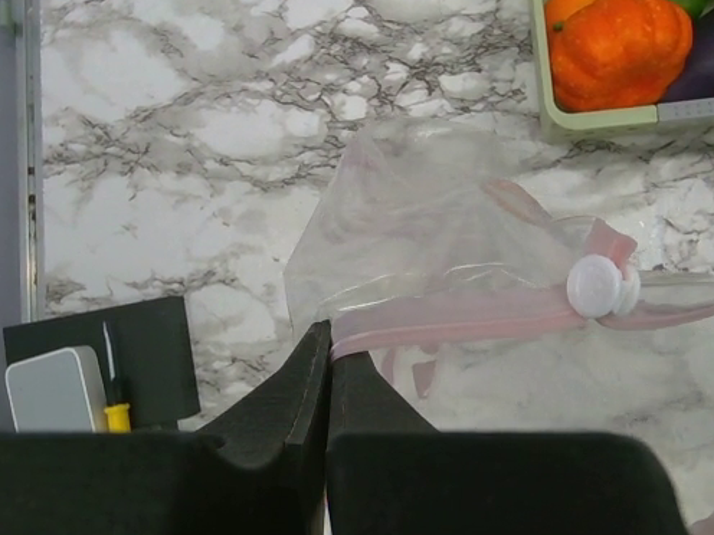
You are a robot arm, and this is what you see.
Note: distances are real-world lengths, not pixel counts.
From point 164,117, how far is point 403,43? They're about 21.6 cm apart.
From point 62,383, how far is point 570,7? They're about 46.8 cm apart.
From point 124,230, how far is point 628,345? They're about 42.3 cm apart.
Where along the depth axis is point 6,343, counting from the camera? Roughly 48.3 cm.
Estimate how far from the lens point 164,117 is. 49.4 cm from the camera.
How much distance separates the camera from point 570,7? 37.7 cm from the camera.
